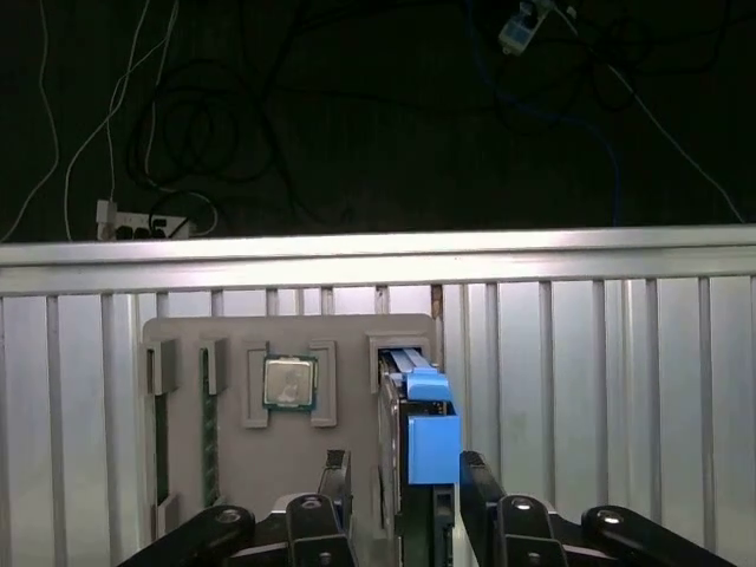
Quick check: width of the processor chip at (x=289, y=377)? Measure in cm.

~3.5 centimetres

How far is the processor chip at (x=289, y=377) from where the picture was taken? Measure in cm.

~31.7 centimetres

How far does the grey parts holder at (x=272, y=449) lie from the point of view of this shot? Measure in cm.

~32.7 centimetres

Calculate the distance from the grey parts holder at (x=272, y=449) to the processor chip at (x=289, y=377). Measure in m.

~0.056 metres

